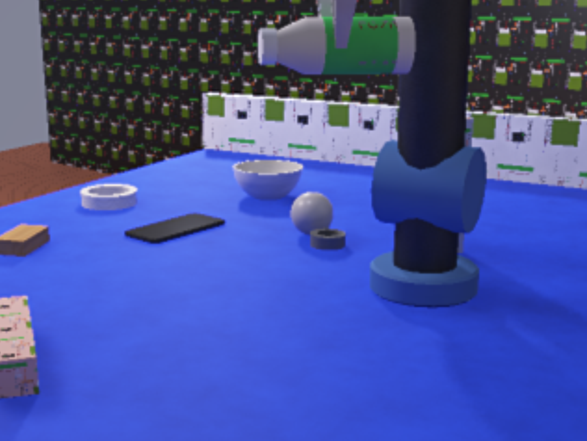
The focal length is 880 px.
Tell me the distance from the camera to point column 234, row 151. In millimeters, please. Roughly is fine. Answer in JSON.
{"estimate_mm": 2060}
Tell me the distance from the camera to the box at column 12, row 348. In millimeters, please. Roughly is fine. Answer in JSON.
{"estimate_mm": 833}
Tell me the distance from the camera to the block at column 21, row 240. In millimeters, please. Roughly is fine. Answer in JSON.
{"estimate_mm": 1246}
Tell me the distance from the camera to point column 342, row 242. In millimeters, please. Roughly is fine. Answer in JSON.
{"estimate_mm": 1309}
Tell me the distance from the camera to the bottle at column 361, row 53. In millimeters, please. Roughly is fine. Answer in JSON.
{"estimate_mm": 778}
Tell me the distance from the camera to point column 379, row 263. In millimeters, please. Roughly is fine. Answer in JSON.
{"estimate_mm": 1128}
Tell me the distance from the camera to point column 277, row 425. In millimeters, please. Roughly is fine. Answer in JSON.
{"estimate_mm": 777}
